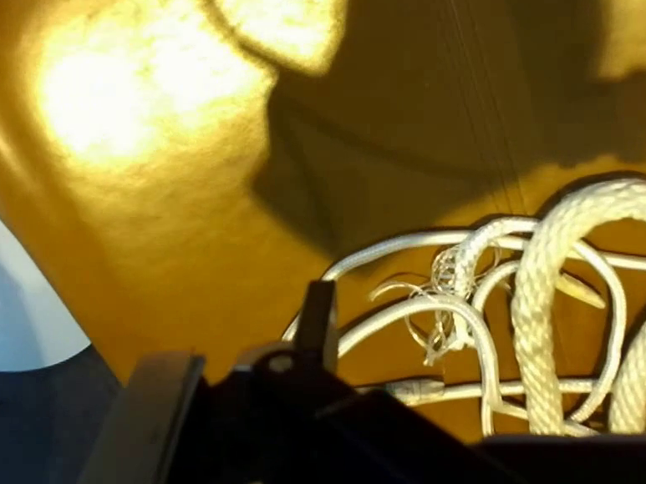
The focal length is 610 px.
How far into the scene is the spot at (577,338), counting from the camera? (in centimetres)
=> 28.9 cm
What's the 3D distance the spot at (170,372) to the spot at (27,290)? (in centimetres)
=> 122.7 cm
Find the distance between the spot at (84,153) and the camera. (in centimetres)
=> 28.3 cm
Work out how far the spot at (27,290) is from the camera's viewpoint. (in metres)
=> 1.224 m
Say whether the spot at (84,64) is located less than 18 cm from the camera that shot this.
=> No
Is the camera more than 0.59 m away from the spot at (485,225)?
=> No
